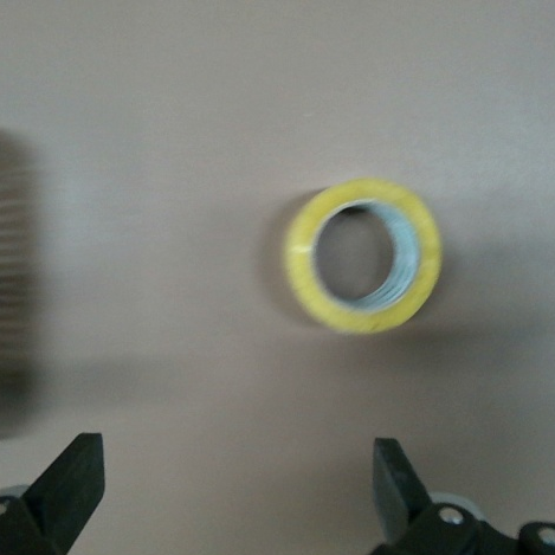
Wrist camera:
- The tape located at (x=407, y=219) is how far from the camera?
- Approximately 34.3 centimetres.
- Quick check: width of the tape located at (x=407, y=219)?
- Looks like 11.9 centimetres.
